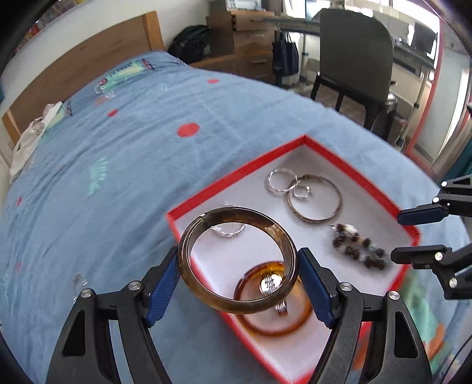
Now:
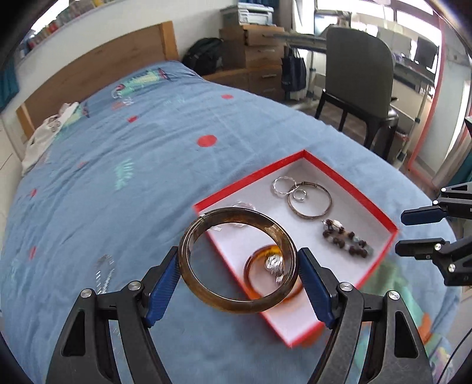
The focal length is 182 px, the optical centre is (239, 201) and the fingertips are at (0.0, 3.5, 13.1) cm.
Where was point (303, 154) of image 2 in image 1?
[303, 141]
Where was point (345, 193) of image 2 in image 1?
[357, 187]
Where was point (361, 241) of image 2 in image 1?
[379, 250]
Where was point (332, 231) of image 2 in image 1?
[344, 239]
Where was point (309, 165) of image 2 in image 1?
[312, 154]
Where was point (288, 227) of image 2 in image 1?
[289, 230]
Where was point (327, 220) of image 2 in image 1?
[338, 224]
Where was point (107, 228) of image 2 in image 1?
[81, 241]
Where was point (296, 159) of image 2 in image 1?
[295, 146]
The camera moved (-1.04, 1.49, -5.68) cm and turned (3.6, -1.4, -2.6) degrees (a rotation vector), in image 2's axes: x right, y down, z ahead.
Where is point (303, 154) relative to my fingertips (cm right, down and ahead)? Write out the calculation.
Same point in image 1: (303, 141)
Lens distortion: small
With the camera's turn undone = (303, 141) rotated by (-3.6, 1.4, 2.6) degrees = (309, 156)
Disparity in x = 309 - 303 = 6 px, too small to triangulate
Depth: about 28.6 cm
Right of the camera: about 10.7 cm
Down from the camera: about -7.8 cm
From the fingertips = (right, down, depth) - fingertips = (10.7, -7.8, 28.6) - (0.0, 3.5, 13.1) = (10.7, -11.3, 15.5) cm
Between the fingers? no
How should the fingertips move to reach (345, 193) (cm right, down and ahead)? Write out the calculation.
Same point in image 1: (357, 187)
Lens distortion: too large to triangulate
Depth: about 24.2 cm
Right of the camera: about 16.1 cm
Down from the camera: about -1.3 cm
From the fingertips = (right, down, depth) - fingertips = (16.1, -1.3, 24.2) - (0.0, 3.5, 13.1) = (16.1, -4.8, 11.1) cm
Between the fingers? no
